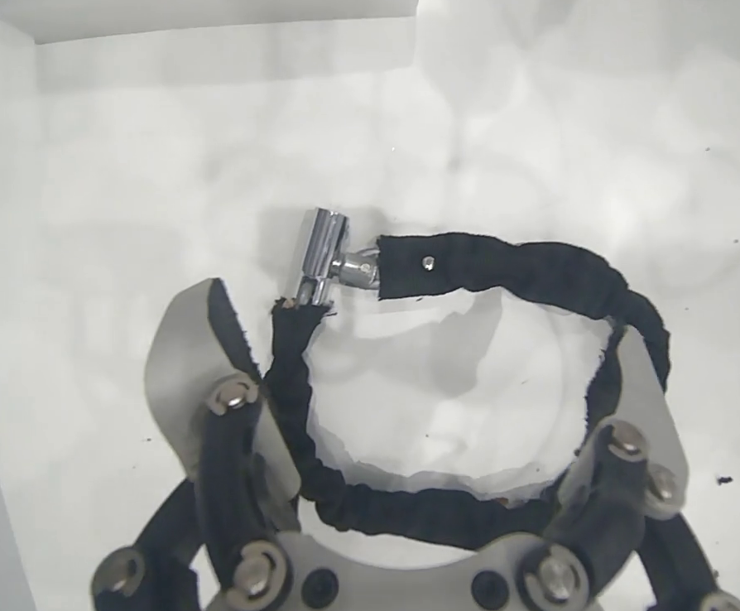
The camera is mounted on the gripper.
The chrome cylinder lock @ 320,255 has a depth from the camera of 7.9 in.
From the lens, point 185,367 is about 3.2 in away.
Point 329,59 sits 8.1 in from the camera.
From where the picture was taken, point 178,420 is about 3.1 in away.
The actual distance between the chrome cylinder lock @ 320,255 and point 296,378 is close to 2.6 in.
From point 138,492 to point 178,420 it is 8.4 in.
